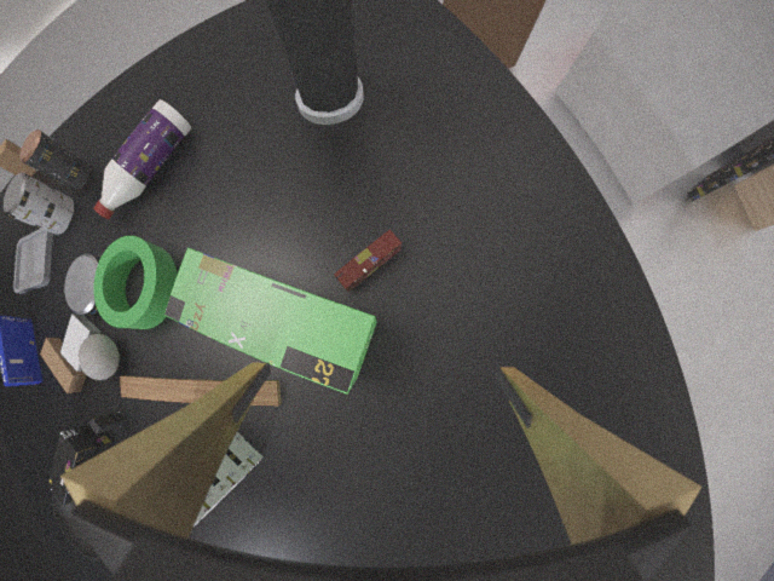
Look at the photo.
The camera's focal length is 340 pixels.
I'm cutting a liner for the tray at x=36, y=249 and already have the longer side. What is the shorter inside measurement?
8.8 cm.
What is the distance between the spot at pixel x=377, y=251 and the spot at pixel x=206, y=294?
17.5 cm.
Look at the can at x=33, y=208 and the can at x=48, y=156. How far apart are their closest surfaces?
1.2 cm.
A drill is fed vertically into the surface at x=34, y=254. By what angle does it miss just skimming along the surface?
90°.
